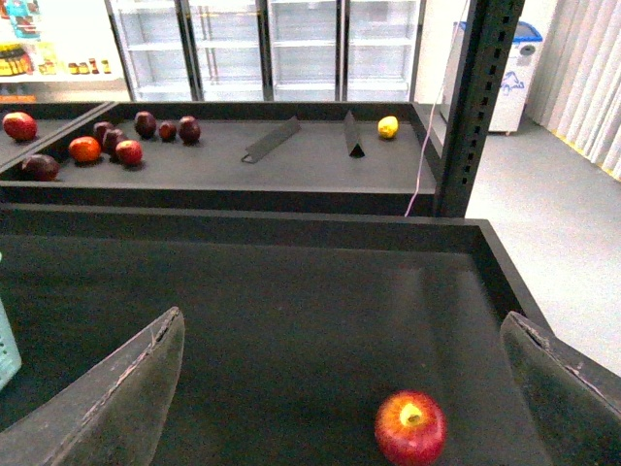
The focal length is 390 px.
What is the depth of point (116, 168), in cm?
116.4
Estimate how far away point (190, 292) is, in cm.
69.9
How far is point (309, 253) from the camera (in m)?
0.795
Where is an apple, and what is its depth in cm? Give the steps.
Pixel: (410, 422)
Edges: (375, 428), (445, 428)
Size in the image = 445 - 375 = 70 px
Physical size ≈ 7.7 cm
Distance from the camera = focal length × physical size / size in the image = 390 × 7.7 / 70 = 42.9 cm
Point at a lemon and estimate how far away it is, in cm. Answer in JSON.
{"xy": [389, 125], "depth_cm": 132.3}
